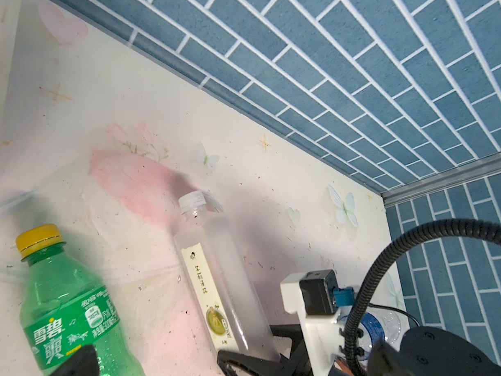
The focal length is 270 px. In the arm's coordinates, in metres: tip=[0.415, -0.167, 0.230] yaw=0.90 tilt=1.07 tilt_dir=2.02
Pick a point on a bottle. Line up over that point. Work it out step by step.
Bottle: at (69, 317)
Spot straight below the gripper: (74, 345)
Error right in the image ≈ -0.021 m
Error up in the image ≈ 0.018 m
Image right, in the arm's axes = (cos(yaw), sin(yaw)) = (cos(0.90), sin(0.90)) = (0.622, 0.783)
Image up, in the arm's axes = (-sin(yaw), cos(yaw)) = (-0.783, 0.622)
Move = error right × image right + error up × image up = -0.021 × (0.622, 0.783) + 0.018 × (-0.783, 0.622) = (-0.027, -0.005) m
Goal = tip + move = (0.415, -0.167) + (-0.027, -0.005) = (0.388, -0.172) m
Length of the move = √((-0.027)² + (-0.005)²) = 0.027 m
Already lined up (within 0.02 m)? 0.027 ≥ 0.02, so no
